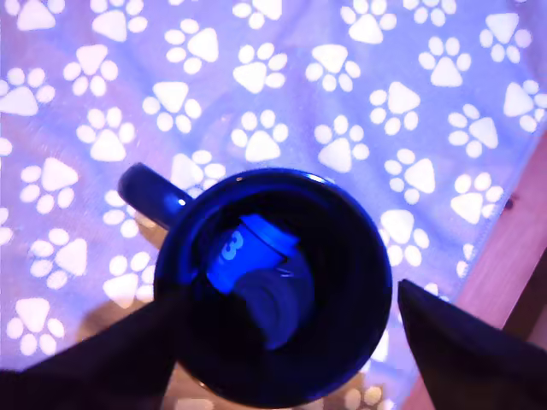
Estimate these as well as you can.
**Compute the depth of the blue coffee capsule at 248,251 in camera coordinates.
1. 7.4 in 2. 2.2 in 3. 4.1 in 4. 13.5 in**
1

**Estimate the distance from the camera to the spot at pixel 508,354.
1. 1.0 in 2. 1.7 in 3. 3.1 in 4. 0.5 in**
3

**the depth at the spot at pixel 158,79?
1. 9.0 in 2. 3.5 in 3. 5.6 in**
1

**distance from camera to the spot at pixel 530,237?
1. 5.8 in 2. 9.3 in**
2

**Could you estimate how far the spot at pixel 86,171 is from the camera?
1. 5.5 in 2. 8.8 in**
2

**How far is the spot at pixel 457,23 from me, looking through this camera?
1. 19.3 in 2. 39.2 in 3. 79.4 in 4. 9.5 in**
4

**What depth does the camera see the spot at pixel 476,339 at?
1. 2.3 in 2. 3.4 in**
2

